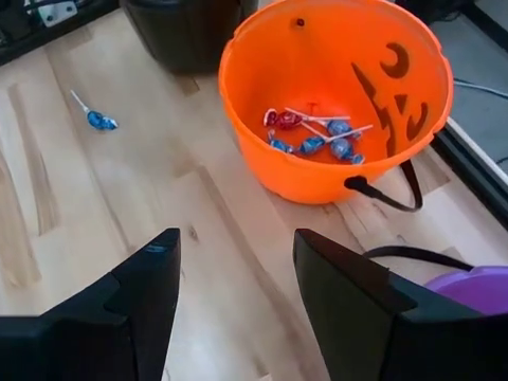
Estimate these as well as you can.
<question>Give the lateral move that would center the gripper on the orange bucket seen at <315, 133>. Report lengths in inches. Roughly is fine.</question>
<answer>right by 4 inches</answer>
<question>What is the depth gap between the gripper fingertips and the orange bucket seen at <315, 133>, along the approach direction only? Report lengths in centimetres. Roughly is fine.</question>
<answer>about 29 centimetres</answer>
